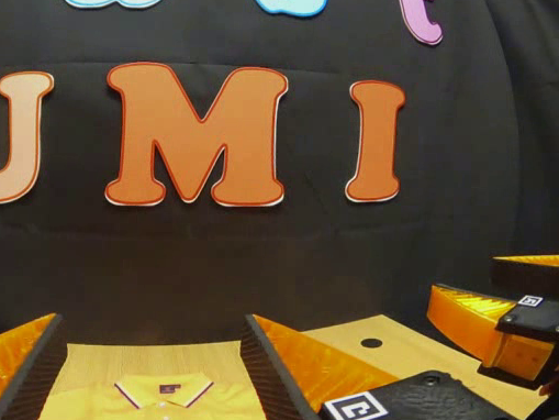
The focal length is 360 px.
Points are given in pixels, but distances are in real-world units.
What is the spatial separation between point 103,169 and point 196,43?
12.37 inches

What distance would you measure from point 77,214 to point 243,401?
17.97 inches

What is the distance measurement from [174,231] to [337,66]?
49.6 cm

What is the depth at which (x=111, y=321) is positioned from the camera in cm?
57.9

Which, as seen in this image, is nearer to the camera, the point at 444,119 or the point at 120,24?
the point at 120,24

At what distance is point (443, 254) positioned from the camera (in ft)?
2.77

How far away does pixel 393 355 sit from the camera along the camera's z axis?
2.270 feet

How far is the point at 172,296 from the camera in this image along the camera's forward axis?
0.61 m

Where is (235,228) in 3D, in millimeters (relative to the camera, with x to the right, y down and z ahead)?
(-79, 37, 635)

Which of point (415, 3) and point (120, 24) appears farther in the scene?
point (415, 3)

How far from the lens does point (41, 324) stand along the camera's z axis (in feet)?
0.39

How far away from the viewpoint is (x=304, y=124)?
65.9cm

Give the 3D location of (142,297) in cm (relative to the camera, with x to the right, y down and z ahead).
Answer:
(-23.8, 18.8, 59.1)

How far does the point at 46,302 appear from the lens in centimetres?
52.6

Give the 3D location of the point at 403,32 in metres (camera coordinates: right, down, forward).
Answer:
(0.350, -0.460, 0.737)

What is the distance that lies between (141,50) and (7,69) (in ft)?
0.85

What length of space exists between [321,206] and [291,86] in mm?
266

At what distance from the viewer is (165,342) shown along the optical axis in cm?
62.9

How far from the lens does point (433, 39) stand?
2.500 ft

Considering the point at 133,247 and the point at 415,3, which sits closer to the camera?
the point at 133,247

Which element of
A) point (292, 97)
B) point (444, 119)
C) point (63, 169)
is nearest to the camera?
point (63, 169)

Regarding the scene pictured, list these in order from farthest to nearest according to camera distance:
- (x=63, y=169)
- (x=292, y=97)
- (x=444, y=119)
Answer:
(x=444, y=119) → (x=292, y=97) → (x=63, y=169)

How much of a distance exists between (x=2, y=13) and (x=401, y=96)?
2.872 feet
